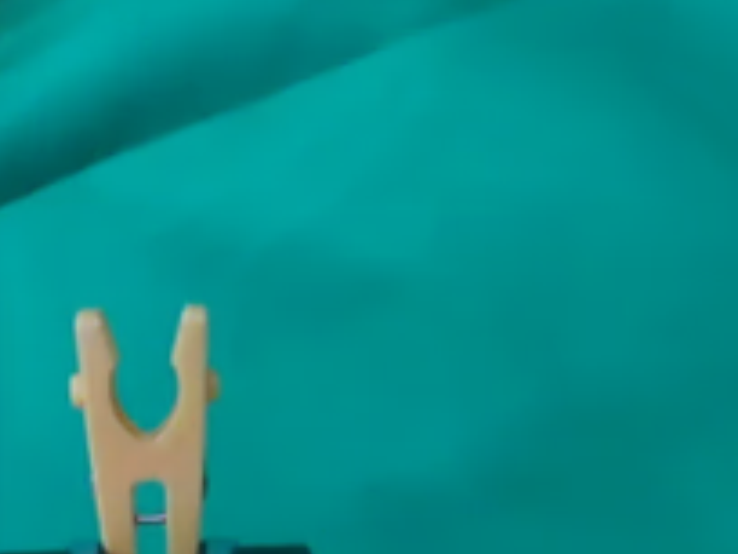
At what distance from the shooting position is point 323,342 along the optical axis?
311mm

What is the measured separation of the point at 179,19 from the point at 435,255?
0.223 ft

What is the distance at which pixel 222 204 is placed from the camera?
0.316 metres

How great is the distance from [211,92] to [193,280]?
0.123ft

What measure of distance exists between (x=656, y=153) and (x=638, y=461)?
53mm

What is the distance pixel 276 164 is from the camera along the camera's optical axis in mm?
310

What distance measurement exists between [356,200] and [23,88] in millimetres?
76

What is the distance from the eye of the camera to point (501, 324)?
0.297 meters

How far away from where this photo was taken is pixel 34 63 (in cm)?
32.6

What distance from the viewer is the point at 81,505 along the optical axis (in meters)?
0.339

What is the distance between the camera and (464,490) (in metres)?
0.304

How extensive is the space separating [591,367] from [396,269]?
0.127ft

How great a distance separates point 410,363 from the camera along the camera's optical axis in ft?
1.001

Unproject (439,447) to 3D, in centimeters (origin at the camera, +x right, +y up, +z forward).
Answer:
(1.2, -3.1, 30.5)

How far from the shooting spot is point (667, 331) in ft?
0.936

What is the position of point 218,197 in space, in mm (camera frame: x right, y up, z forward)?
(-29, 15, 316)

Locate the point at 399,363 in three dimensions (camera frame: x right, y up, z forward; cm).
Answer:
(0.5, -1.6, 30.6)

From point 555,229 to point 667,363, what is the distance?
2.9 centimetres
